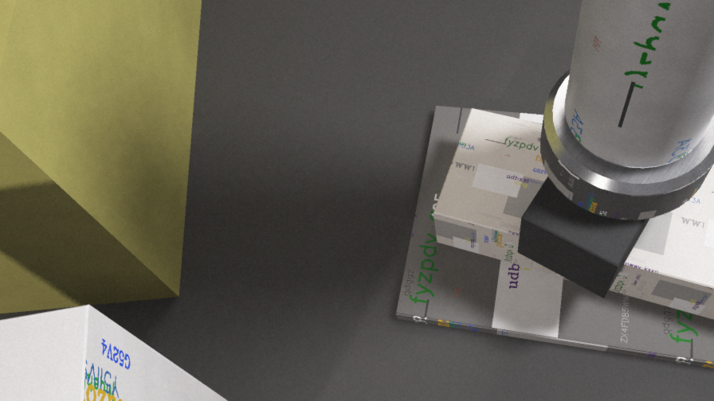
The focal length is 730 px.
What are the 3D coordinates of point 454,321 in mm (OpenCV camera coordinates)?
(61, 75, 453)

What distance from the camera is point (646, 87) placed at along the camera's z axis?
0.934 ft

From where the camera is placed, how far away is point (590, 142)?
338 millimetres

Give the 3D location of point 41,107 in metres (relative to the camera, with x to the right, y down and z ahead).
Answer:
(-0.152, -0.045, 0.349)

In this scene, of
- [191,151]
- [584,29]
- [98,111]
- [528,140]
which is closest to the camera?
[584,29]

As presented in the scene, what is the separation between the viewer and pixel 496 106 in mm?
531

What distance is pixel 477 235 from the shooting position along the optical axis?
0.445 metres

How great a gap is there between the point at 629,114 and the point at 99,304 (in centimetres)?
37.3

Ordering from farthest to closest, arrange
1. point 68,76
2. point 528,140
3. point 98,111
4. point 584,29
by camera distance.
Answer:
point 528,140
point 98,111
point 68,76
point 584,29

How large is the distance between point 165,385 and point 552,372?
0.765ft

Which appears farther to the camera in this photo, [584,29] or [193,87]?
[193,87]

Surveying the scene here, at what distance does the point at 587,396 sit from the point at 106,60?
345 millimetres

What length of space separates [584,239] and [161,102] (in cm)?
30.0

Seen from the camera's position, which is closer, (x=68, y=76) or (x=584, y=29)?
(x=584, y=29)

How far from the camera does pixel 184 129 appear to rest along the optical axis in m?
0.547

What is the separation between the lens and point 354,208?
1.673 ft

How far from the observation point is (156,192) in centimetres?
48.0

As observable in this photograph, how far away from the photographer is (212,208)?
1.732 feet

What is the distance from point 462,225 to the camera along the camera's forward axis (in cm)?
44.0

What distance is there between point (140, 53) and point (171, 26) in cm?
7.3

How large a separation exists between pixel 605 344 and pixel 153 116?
0.323m

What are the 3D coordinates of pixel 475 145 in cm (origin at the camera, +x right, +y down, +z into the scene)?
(7.4, -3.4, 45.6)

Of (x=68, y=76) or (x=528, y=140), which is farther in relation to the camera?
(x=528, y=140)
